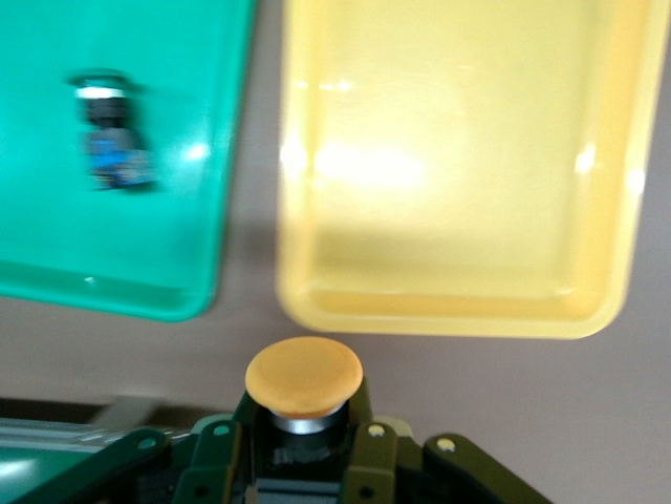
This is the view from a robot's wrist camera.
Does point (369, 289) appear deeper in the image than the yellow-capped button located at (303, 376)?
yes
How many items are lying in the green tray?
There is one item in the green tray.
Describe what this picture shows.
A gripper holds an object with a round orange-yellow top above a grey surface, with an empty yellow tray and a green tray holding a small dark and blue item beyond it.
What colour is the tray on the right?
Pale yellow
